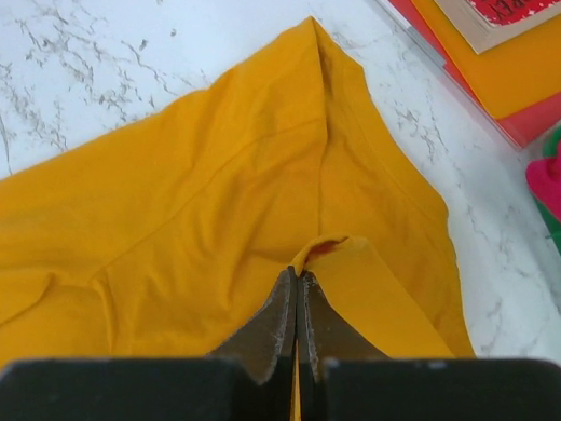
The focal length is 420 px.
Question: What distance separates the spot at pixel x=541, y=76 from the camera?
A. 15 cm B. 10 cm C. 31 cm D. 22 cm
Answer: C. 31 cm

Question: Would the spot at pixel x=213, y=261 be more than 20 cm from the camera in this shot?
A. Yes B. No
Answer: A. Yes

Question: How far back from the lens is the spot at pixel x=432, y=299?
A. 18 cm B. 29 cm
Answer: B. 29 cm

Question: At what distance from the camera does the spot at pixel x=3, y=201 appear?
A. 66 cm B. 32 cm C. 15 cm
Answer: B. 32 cm

Question: Is the spot at pixel x=367, y=155 in excess of 70 cm from the lens?
A. No B. Yes
Answer: A. No

Question: What depth does the camera see the spot at pixel x=24, y=269 at?
A. 18 cm B. 30 cm C. 79 cm D. 48 cm
Answer: B. 30 cm

Question: What's the z-distance of the spot at pixel x=90, y=202 from the camera?
A. 53 cm B. 31 cm
Answer: B. 31 cm

